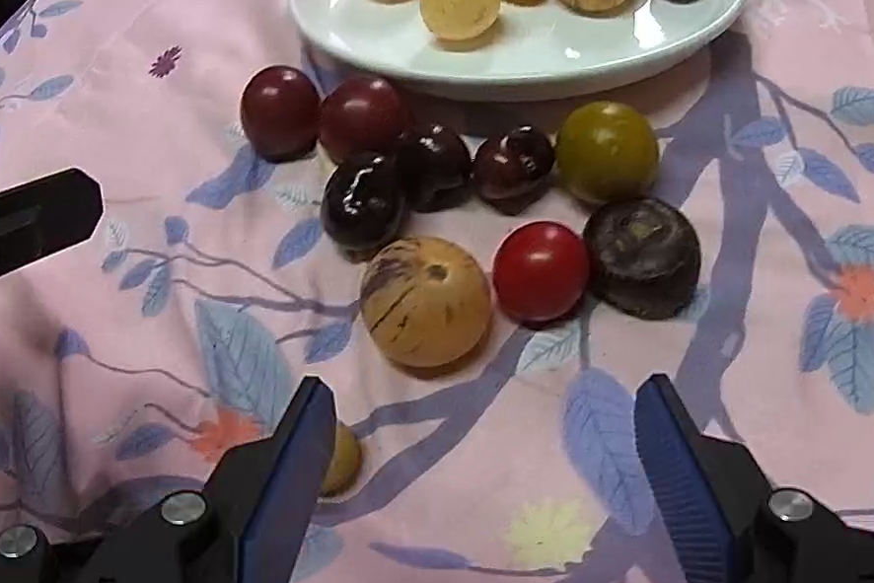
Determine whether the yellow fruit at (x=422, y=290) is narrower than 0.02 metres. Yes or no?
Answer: no
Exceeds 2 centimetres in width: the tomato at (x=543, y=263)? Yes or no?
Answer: yes
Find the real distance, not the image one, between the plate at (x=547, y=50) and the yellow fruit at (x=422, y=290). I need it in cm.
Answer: 16.1 centimetres
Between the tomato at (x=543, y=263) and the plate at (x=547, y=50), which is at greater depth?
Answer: the plate
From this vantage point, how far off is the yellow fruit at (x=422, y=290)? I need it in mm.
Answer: 181 millimetres
